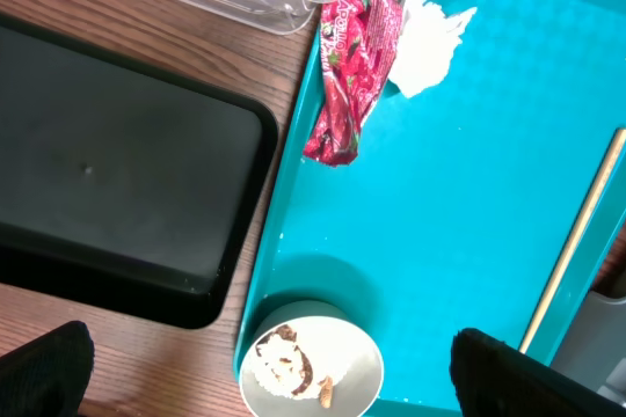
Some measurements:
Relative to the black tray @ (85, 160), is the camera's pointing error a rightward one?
yes
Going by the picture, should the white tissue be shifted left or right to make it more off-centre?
right
